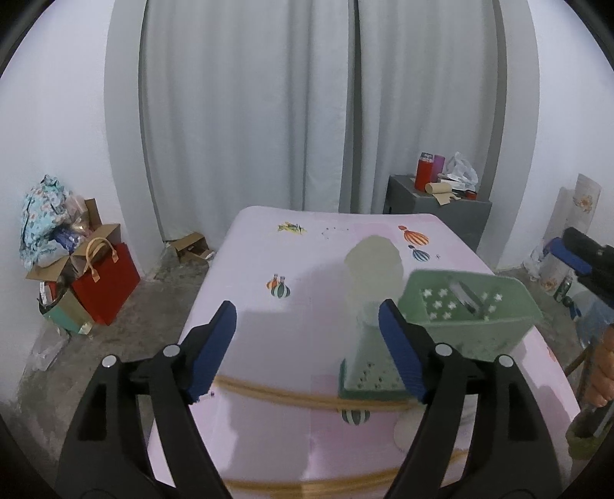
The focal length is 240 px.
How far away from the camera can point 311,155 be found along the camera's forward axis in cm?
104.6

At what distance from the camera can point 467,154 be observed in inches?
48.51

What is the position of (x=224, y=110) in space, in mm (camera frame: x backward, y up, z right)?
(-930, 623, -391)

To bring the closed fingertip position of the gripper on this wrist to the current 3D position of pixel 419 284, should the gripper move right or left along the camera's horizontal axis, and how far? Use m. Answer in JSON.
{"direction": "right", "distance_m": 0.105}

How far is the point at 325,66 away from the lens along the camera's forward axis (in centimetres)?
81.1

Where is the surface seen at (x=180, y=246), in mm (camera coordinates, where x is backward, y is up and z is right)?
(-1202, -16, -728)

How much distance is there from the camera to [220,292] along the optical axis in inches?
14.15

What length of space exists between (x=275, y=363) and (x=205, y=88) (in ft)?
3.765

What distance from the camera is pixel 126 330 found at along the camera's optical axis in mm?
755

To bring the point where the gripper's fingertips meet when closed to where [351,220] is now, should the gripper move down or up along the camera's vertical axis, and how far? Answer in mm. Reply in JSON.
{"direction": "up", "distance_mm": 92}

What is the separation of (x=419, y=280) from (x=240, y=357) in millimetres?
226

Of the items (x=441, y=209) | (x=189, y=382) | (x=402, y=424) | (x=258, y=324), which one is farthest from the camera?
(x=441, y=209)

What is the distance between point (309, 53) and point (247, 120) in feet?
1.420

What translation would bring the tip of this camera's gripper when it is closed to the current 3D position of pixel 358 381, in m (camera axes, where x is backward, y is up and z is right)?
(-0.067, -0.100, 0.050)

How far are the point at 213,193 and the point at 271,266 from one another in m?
0.896

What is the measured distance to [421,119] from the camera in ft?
3.639

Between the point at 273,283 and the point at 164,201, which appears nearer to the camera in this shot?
the point at 273,283

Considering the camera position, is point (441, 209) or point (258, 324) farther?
point (441, 209)

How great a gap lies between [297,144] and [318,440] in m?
1.124

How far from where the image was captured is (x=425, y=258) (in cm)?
47.1

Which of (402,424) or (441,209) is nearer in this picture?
(402,424)

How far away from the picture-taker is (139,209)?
1.002 metres

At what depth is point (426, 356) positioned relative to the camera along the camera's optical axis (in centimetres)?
6.9

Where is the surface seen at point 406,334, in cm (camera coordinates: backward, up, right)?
(-8.3, -3.6, 3.9)

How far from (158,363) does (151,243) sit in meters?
1.356

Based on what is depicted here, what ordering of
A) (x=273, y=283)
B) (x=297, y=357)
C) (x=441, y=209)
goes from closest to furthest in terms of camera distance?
(x=297, y=357) < (x=273, y=283) < (x=441, y=209)

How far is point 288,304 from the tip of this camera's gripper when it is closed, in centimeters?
22.4
